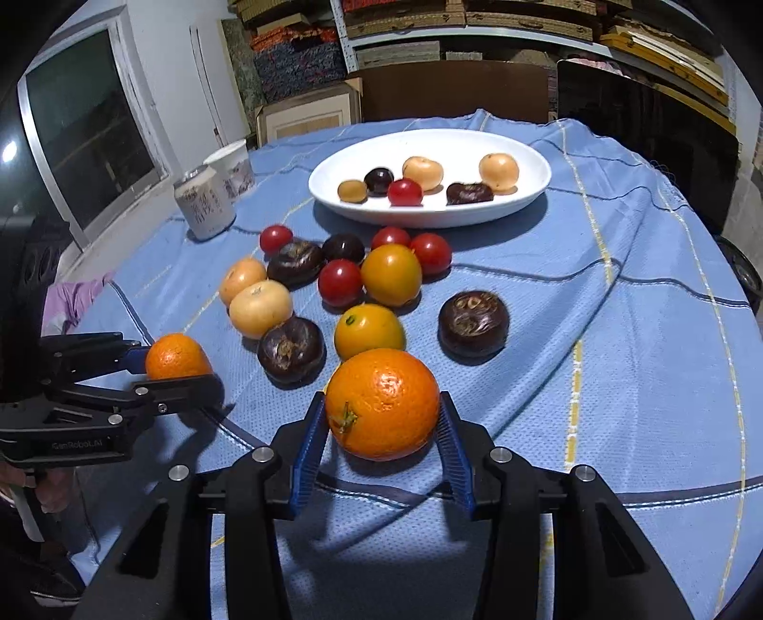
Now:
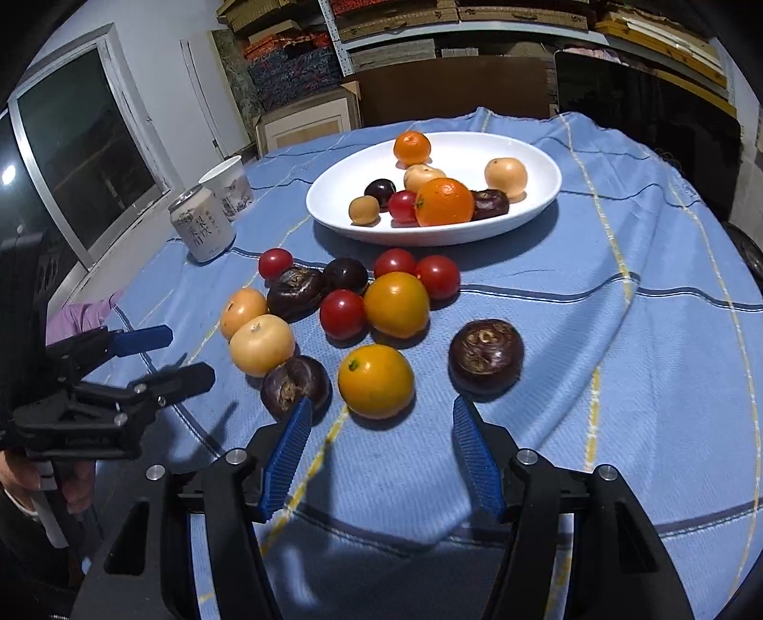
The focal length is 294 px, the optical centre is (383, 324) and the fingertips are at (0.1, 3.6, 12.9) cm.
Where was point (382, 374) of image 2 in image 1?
[377, 329]
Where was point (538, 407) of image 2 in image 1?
[521, 372]
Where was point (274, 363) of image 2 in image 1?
[272, 323]
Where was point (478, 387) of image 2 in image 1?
[465, 349]
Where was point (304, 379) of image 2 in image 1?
[301, 337]
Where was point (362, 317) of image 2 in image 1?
[358, 286]
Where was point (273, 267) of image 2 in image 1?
[274, 242]
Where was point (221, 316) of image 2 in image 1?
[221, 283]
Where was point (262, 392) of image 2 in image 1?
[259, 351]
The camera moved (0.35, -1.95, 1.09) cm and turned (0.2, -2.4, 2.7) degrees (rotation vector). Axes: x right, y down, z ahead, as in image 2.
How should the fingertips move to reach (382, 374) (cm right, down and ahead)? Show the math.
Same point in image 1: (377, 329)
Lens distortion: small
Corrected for the turn = (377, 329) rotated by (-0.2, 2.4, -2.7) degrees = (390, 330)
Shift in y = 330 - 374 = -44 px
Pixels from centre = 330 - 324 = 6 px
Depth = (focal length * move down - pixels from centre * move ahead) / shift = (294 * (-1.95) - 6 * 1.09) / (-44) = (-573.3 - 6.54) / (-44) = -579.84 / (-44) = 13.2 cm
Right of the camera = (x - centre x) * depth / focal length = (382 - 383) * 13.2 / 294 = 0.0 cm
Down from the camera = (y - centre y) * depth / focal length = (374 - 324) * 13.2 / 294 = 2.2 cm
Offset = (right, down, depth) - fingertips = (0.0, 2.2, 13.2) - (0.1, 3.6, 12.9) = (-0.1, -1.4, 0.3) cm
If I closed now, would that point be between the fingertips? maybe
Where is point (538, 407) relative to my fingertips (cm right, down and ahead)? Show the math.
Same point in image 1: (521, 372)
Lens distortion: too large to triangulate
Depth ~ 12.1 cm
Right of the camera ~ 7.3 cm
Down from the camera ~ 3.9 cm
Offset = (right, down, depth) - fingertips = (7.3, 3.9, 12.1) - (0.1, 3.6, 12.9) = (7.2, 0.3, -0.8) cm
If I closed now, would that point be between the fingertips? no
